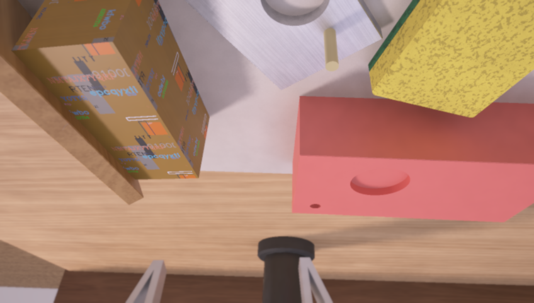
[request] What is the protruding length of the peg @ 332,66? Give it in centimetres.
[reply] 2.7
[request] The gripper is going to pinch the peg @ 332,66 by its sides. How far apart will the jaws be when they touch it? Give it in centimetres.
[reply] 0.7
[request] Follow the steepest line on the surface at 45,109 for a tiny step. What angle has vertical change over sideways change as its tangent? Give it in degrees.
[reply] 30
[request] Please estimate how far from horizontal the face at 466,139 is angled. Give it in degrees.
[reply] 90
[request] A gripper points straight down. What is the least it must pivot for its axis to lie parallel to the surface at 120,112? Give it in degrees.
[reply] 90
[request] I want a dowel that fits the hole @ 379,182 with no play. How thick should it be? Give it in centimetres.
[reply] 4.2
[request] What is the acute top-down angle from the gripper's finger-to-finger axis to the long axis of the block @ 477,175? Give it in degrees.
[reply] 1
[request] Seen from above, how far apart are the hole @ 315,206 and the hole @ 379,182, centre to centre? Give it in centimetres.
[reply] 6.2
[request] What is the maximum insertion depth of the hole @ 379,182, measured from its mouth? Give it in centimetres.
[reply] 0.6
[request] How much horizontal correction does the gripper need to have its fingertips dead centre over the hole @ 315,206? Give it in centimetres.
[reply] 15.7
